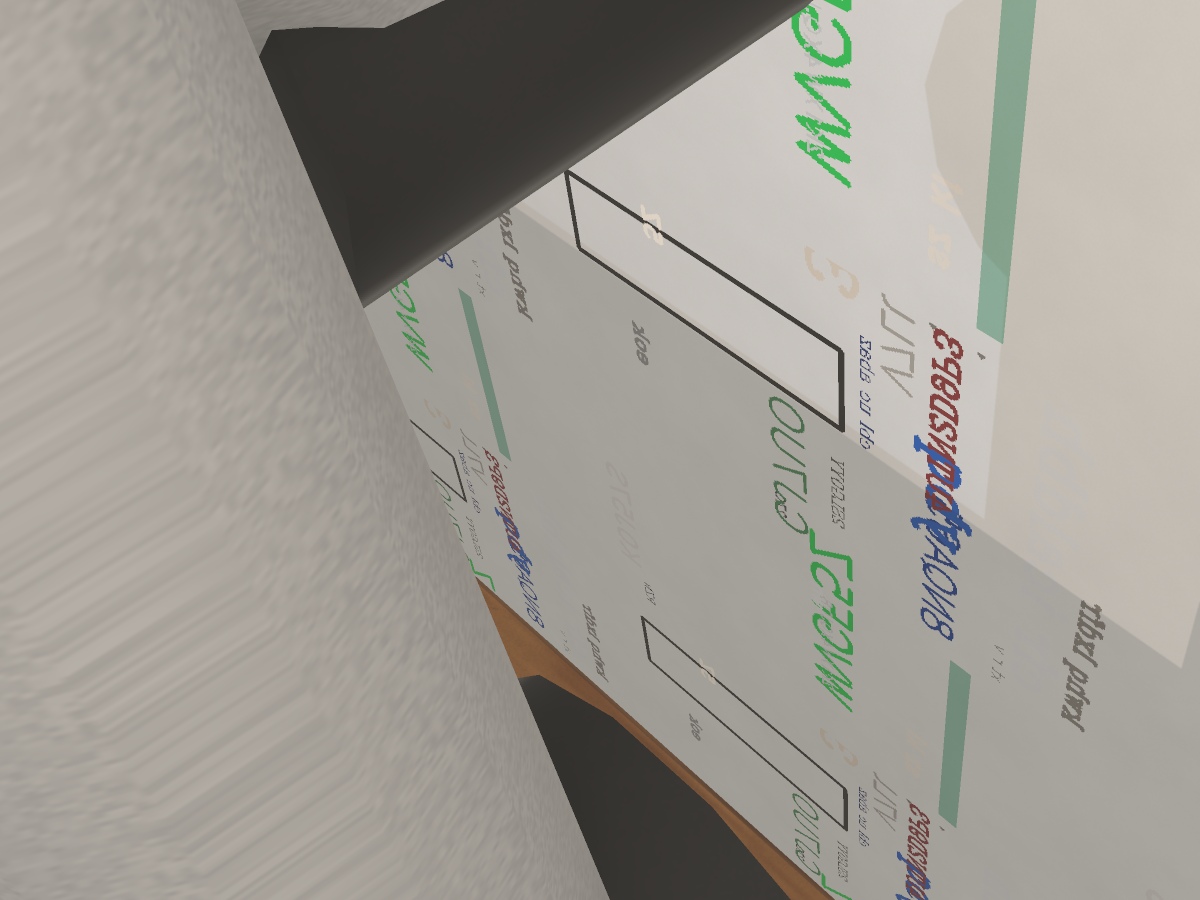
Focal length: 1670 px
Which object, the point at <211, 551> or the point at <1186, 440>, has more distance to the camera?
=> Ranking the point at <211, 551> and the point at <1186, 440> by depth, the farther comes out as the point at <1186, 440>.
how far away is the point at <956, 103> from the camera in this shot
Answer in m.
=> Seen from the camera, the point at <956, 103> lies at a depth of 0.501 meters.
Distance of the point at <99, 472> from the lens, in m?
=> In camera coordinates, the point at <99, 472> has a depth of 0.119 meters.
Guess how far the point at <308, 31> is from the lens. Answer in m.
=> Along the camera's viewing axis, the point at <308, 31> is 0.180 meters out.
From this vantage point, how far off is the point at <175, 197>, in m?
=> From the lens, the point at <175, 197> is about 0.118 meters away.
